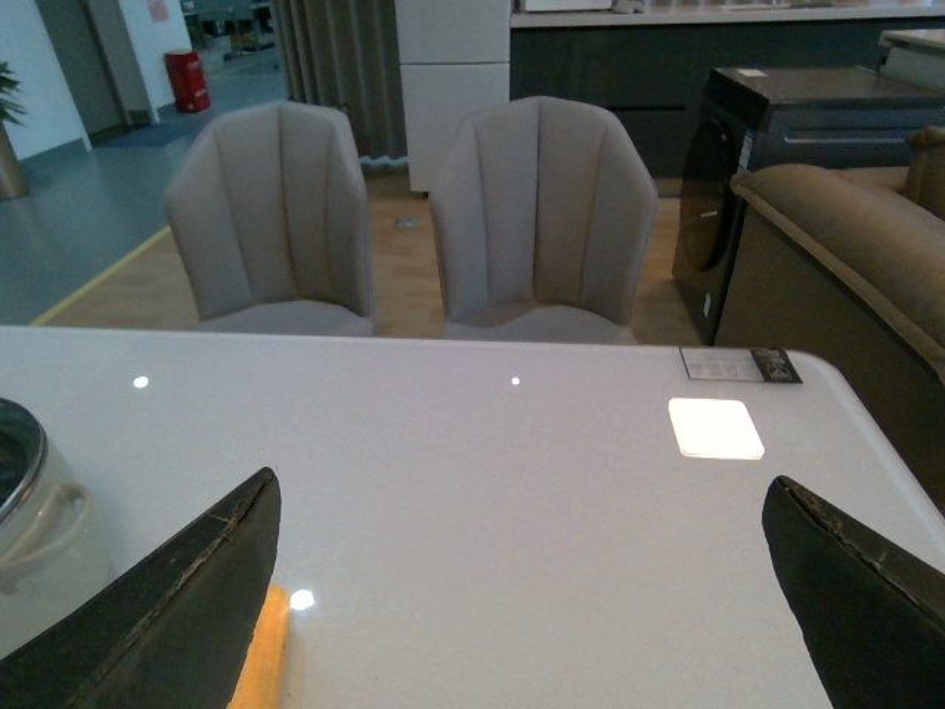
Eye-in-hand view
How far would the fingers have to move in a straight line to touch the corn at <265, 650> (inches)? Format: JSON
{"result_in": 14.9}
